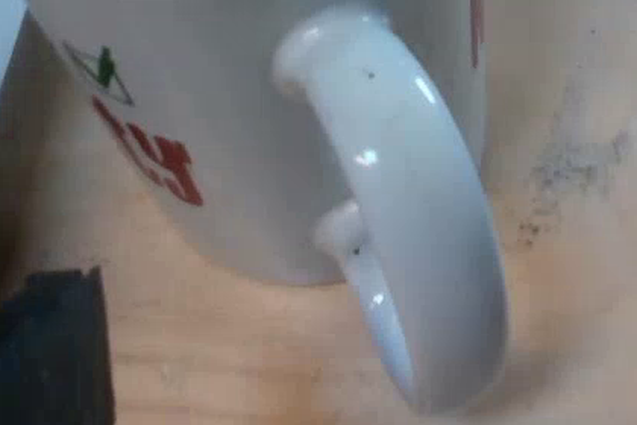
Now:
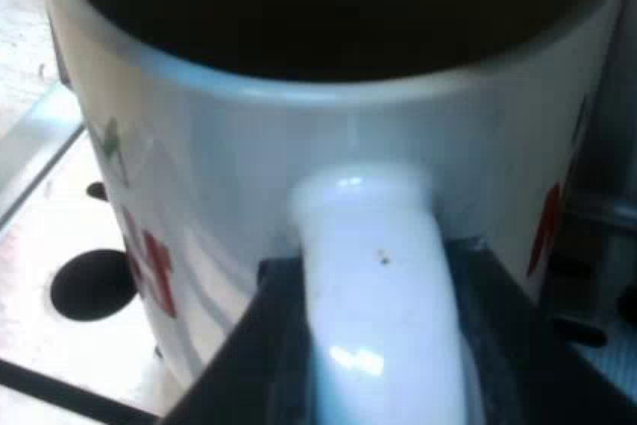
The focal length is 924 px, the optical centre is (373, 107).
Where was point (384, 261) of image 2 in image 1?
moved
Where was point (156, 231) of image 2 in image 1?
moved
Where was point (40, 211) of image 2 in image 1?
out of view
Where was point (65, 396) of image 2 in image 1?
out of view
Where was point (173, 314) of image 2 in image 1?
moved
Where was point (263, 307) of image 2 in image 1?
on the gripper
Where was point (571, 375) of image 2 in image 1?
on the gripper
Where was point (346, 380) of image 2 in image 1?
moved
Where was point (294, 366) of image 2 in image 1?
on the gripper
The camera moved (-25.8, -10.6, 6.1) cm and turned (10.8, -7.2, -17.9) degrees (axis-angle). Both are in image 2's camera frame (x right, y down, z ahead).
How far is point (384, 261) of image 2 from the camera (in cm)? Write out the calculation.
Same point in image 1: it moved, so can't triangulate
Depth: about 10.0 cm
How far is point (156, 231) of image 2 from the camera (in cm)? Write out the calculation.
Same point in image 1: it moved, so can't triangulate
Depth: about 13.3 cm
